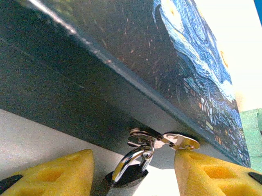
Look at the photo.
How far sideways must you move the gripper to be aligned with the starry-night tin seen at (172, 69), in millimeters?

17 millimeters right.

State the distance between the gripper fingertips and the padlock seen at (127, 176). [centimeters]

1.1 centimeters.

